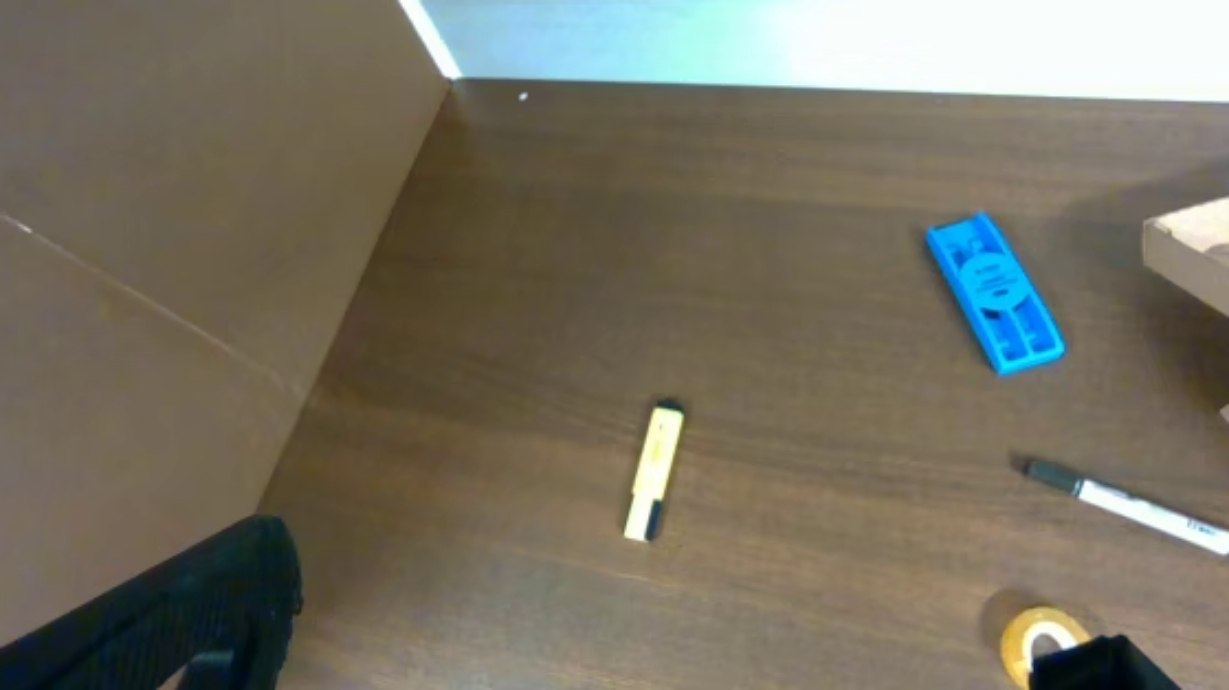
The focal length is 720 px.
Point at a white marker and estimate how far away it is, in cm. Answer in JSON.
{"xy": [1102, 495], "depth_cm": 51.9}
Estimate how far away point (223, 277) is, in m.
0.602
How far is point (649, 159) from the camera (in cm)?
77.0
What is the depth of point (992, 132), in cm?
69.9
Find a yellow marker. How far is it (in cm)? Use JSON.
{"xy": [667, 416], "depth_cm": 61.1}
